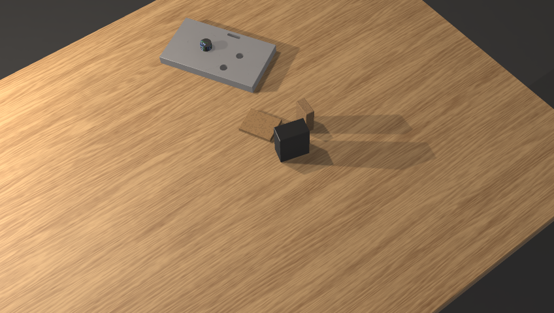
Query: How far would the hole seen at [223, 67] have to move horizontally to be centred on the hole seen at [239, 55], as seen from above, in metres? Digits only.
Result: 0.038
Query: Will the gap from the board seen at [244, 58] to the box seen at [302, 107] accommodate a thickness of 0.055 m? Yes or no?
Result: yes
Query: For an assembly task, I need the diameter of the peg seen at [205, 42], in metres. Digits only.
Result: 0.021
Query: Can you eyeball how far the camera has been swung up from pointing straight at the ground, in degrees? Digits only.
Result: 32
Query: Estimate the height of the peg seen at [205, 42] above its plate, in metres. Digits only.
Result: 0.012
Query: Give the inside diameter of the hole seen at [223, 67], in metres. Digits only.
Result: 0.014
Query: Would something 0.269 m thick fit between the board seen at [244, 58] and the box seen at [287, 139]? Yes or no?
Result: no
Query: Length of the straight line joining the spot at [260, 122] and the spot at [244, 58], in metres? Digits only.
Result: 0.138
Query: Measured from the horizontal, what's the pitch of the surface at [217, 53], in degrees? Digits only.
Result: 0
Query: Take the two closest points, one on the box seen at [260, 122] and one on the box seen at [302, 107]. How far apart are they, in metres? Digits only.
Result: 0.024
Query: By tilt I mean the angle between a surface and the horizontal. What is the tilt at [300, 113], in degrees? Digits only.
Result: 89
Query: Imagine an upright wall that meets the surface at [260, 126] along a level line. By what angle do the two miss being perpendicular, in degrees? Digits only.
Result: 0
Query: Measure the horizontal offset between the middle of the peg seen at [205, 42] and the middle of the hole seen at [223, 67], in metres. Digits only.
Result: 0.058
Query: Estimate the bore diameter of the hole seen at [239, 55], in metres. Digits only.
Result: 0.013
